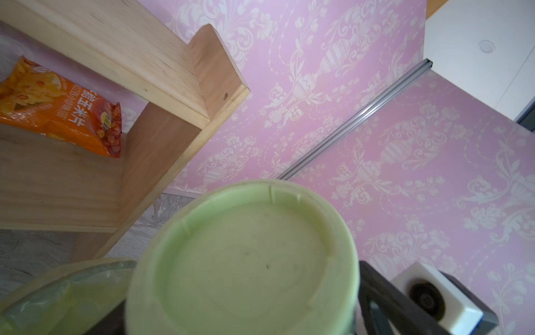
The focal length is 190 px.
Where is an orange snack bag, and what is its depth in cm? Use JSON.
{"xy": [45, 105], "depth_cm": 25.3}
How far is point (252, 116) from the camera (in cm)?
59.6
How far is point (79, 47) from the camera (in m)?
0.125
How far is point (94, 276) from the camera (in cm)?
18.1
